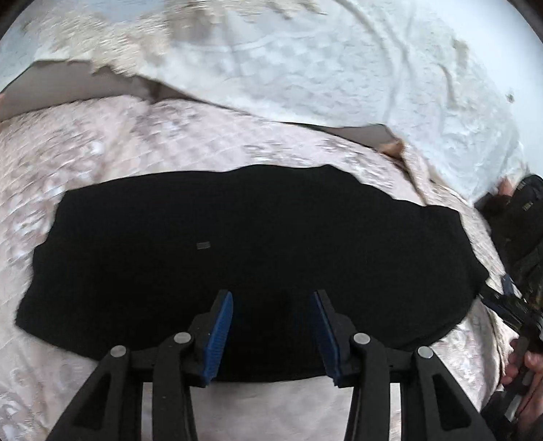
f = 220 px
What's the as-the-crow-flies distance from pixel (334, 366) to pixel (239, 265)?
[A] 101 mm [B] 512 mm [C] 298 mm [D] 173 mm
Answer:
A
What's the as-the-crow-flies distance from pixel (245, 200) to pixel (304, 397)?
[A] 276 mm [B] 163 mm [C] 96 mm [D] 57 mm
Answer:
B
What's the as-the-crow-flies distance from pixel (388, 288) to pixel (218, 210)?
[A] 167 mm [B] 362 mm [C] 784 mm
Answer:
A
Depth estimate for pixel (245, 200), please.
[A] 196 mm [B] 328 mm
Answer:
A
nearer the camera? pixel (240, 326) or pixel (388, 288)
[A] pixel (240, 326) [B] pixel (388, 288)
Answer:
A
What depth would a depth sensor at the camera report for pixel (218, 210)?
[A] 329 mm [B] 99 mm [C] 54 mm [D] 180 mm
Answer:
D
